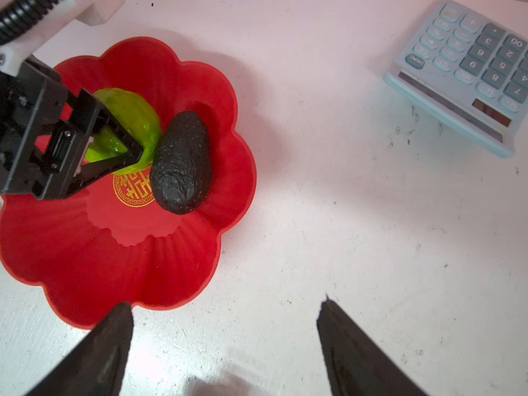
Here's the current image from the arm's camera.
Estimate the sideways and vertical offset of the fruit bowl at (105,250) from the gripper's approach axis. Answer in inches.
5in to the left, then 4in down
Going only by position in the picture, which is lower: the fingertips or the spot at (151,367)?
the spot at (151,367)
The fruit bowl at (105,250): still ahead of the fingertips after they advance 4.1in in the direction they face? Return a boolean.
true
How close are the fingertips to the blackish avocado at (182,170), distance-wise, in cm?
14cm
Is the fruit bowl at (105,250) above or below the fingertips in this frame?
above
